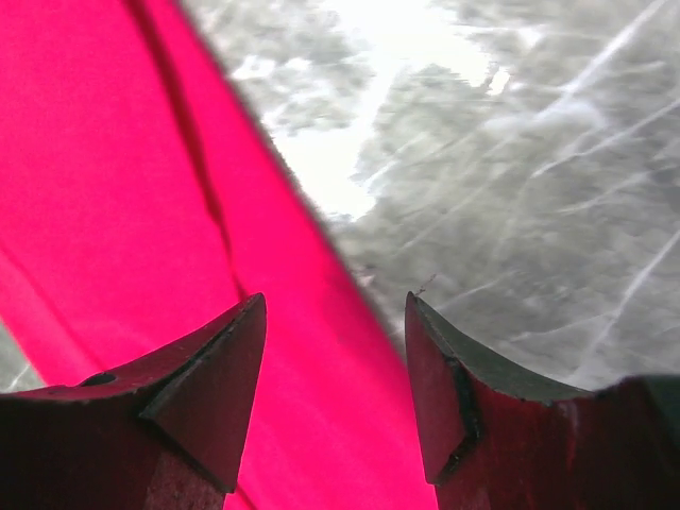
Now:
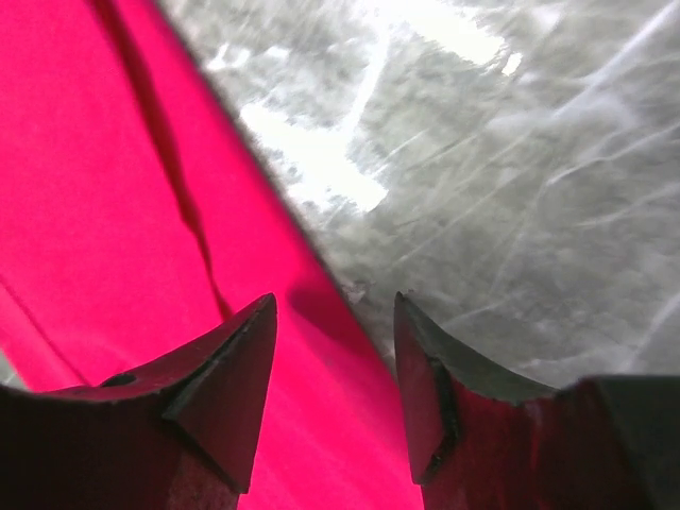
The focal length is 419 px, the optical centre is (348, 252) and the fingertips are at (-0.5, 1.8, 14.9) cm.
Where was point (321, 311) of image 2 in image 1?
[333, 293]
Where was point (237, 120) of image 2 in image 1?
[259, 122]
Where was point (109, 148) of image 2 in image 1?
[139, 148]
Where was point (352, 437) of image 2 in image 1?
[361, 412]
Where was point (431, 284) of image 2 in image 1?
[434, 267]
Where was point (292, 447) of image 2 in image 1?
[302, 425]
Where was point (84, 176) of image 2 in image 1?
[113, 175]
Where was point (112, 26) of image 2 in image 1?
[147, 37]
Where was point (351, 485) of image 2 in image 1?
[361, 461]
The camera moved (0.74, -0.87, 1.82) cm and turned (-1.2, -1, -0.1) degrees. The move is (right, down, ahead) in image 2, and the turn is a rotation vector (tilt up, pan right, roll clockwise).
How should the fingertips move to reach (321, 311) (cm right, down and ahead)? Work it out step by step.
In image 1: (333, 293)
Lens distortion: small
With the camera's turn undone = (333, 293) rotated by (1.2, 1, 0.1) degrees = (340, 284)
Parallax in y = 284 - 311 = -27 px
Pixels from centre = 284 - 252 = 32 px
Depth = (focal length * move down - pixels from centre * move ahead) / parallax = (419 * (-0.87) - 32 * 1.82) / (-27) = (-364.53 - 58.24) / (-27) = -422.77 / (-27) = 15.7 cm
Right of the camera = (x - centre x) * depth / focal length = (321 - 348) * 15.7 / 419 = -1.0 cm
Down from the camera = (y - centre y) * depth / focal length = (311 - 252) * 15.7 / 419 = 2.2 cm
From the fingertips = (right, down, depth) - fingertips = (-1.0, 2.2, 15.7) - (-0.5, 1.8, 14.9) = (-0.5, 0.4, 0.8) cm
Between the fingers? yes
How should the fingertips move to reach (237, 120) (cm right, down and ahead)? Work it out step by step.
In image 1: (259, 122)
Lens distortion: small
With the camera's turn undone = (259, 122) rotated by (1.2, 1, 0.1) degrees = (266, 113)
Parallax in x = 266 - 237 = 29 px
Pixels from centre = 266 - 348 = -82 px
Depth = (focal length * move right - pixels from centre * move ahead) / parallax = (419 * 0.74 - (-82) * 1.82) / 29 = (310.06 - (-149.24)) / 29 = 459.3 / 29 = 15.8 cm
Right of the camera = (x - centre x) * depth / focal length = (237 - 348) * 15.8 / 419 = -4.2 cm
Down from the camera = (y - centre y) * depth / focal length = (120 - 252) * 15.8 / 419 = -5.0 cm
From the fingertips = (right, down, depth) - fingertips = (-4.2, -5.0, 15.8) - (-0.5, 1.8, 14.9) = (-3.7, -6.8, 0.9) cm
Between the fingers? no
